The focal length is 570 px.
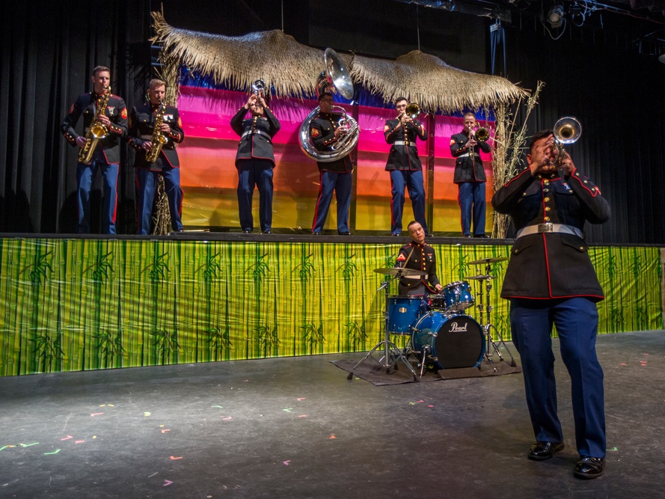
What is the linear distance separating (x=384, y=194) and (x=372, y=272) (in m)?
2.71

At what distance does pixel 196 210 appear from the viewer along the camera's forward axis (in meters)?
7.73

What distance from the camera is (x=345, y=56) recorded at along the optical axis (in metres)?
8.33

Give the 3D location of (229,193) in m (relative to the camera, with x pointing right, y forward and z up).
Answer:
(-1.43, 7.93, 0.78)

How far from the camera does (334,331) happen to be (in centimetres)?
636

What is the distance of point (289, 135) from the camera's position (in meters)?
8.36

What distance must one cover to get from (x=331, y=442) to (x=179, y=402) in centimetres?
149

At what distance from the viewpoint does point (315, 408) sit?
4009mm

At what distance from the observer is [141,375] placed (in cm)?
514

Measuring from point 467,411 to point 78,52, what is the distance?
247 inches

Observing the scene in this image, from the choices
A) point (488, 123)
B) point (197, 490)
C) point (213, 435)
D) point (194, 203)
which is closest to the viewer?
point (197, 490)

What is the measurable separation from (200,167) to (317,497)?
6020 mm

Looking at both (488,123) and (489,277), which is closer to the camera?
(489,277)

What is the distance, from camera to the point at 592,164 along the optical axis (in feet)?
35.1

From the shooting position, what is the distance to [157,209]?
718cm

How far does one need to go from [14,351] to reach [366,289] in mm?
3543

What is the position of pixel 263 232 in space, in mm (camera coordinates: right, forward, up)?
(-818, 6810, 205)

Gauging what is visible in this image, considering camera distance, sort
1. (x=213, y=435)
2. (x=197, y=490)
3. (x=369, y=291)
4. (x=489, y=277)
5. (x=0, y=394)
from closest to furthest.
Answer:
(x=197, y=490)
(x=213, y=435)
(x=0, y=394)
(x=489, y=277)
(x=369, y=291)

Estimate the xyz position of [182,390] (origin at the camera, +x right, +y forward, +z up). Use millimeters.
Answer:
(-1195, 4558, -1124)

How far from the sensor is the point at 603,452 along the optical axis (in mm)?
2686

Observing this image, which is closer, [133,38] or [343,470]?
[343,470]

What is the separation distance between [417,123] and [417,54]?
2.08 meters

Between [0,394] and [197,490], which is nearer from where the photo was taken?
[197,490]
